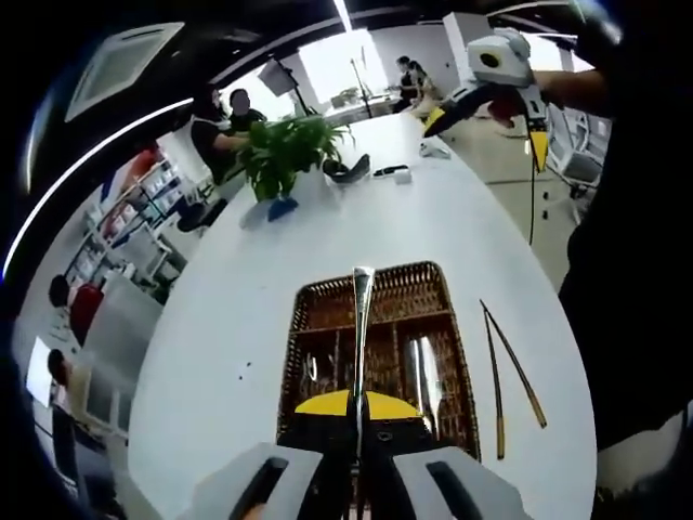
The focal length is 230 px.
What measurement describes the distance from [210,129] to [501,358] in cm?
170.9

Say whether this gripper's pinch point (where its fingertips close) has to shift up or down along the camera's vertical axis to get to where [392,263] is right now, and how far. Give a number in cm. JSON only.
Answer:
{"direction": "up", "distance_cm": 8.1}

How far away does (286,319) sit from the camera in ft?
1.439

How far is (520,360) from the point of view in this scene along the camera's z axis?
25.6 cm

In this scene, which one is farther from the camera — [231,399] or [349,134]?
[349,134]

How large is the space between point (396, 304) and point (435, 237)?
0.606 feet

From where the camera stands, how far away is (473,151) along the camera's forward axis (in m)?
2.178

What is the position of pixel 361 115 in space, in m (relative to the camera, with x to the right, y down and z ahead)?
(0.032, -2.266, 2.556)

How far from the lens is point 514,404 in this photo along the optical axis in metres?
0.221

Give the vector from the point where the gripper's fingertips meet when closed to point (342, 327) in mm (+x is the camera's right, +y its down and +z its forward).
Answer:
(-21, 20, 204)

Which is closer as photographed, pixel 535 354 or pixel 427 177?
pixel 535 354

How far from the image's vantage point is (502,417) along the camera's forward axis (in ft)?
0.713

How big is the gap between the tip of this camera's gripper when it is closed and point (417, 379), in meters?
0.205

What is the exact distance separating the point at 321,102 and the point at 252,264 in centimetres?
486.2

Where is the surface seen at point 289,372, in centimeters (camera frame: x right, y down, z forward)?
(-10.5, 14.1, 31.6)

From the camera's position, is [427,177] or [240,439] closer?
[240,439]

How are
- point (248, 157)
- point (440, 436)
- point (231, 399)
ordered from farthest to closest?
point (248, 157) > point (231, 399) > point (440, 436)

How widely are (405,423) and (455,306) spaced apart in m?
0.311

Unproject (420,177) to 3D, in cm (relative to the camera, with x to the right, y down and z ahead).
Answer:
(19.3, -31.9, 64.2)

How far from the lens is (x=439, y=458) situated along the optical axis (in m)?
0.051

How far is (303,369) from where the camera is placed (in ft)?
1.119

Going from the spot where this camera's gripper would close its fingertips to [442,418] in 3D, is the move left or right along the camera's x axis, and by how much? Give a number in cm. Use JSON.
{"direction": "right", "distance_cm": 11.2}

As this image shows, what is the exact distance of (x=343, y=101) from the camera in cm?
298.8

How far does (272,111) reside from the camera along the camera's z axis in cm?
350.4

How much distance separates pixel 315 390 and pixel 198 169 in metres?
5.618

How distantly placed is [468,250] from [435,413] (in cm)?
30.6

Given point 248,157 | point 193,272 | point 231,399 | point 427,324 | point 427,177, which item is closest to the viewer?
point 427,324
